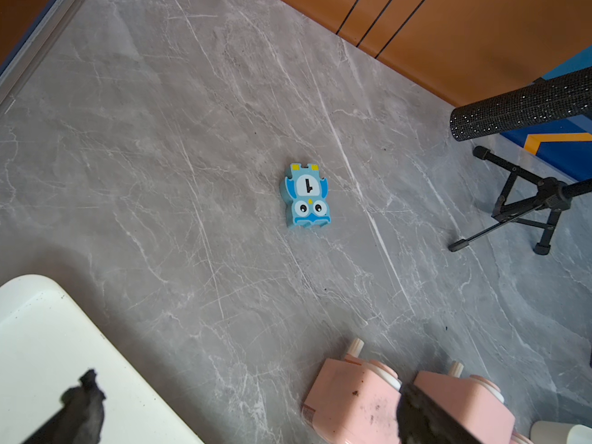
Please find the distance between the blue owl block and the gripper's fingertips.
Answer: 27.7 cm
